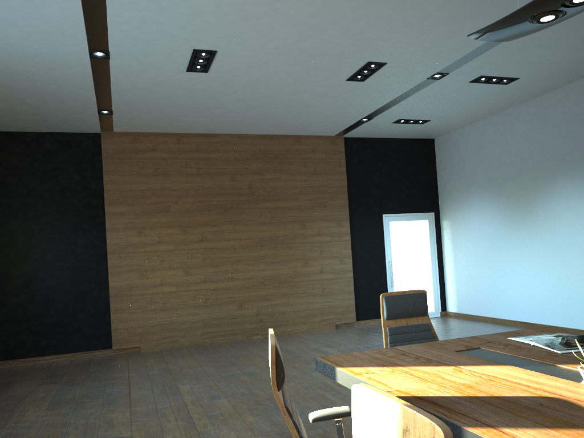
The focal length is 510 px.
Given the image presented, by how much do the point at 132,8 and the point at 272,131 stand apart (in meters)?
4.79

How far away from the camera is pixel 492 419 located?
1871mm

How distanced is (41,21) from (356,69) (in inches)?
139

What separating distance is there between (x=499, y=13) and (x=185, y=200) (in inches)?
222

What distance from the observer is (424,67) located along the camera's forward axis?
250 inches

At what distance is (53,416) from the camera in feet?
16.5

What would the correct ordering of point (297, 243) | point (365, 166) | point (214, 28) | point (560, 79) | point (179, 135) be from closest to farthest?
point (214, 28) < point (560, 79) < point (179, 135) < point (297, 243) < point (365, 166)

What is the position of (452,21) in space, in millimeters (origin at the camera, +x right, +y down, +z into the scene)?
(1625, -2236, 5113)

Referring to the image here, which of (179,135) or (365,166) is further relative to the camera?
(365,166)

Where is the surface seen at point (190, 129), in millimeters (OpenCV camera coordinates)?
(-1735, -1929, 8610)

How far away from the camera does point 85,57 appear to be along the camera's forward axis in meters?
5.42

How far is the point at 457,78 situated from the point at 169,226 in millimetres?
5103

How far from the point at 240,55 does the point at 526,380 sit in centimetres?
456

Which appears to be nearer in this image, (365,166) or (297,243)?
(297,243)

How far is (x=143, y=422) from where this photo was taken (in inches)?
183

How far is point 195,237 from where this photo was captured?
882 centimetres

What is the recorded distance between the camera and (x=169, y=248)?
8663 millimetres

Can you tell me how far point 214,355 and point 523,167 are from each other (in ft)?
19.2

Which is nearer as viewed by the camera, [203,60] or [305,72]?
[203,60]

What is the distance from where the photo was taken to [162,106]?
7295 millimetres

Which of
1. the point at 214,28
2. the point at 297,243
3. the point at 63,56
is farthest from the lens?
the point at 297,243

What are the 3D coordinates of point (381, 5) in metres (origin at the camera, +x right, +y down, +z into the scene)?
(0.83, -2.20, 4.69)

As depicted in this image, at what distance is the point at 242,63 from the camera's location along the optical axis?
585cm
